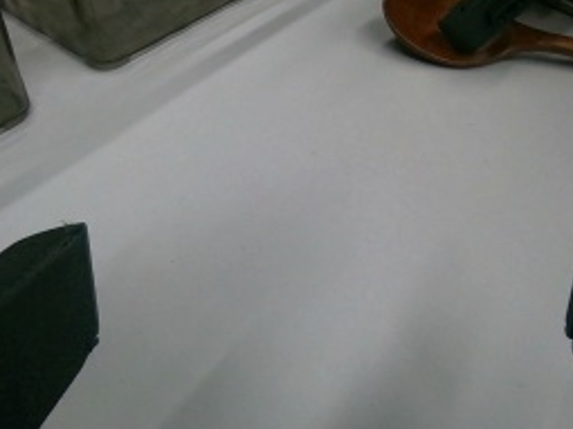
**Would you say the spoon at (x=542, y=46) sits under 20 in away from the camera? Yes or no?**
yes

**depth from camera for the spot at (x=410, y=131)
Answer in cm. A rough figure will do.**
approximately 20 cm

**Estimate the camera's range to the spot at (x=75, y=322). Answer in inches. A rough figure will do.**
approximately 3 in

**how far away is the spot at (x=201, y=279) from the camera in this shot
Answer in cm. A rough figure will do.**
approximately 15 cm

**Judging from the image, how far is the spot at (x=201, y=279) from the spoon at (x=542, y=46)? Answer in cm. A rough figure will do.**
approximately 20 cm

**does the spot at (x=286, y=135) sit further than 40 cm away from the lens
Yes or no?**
no

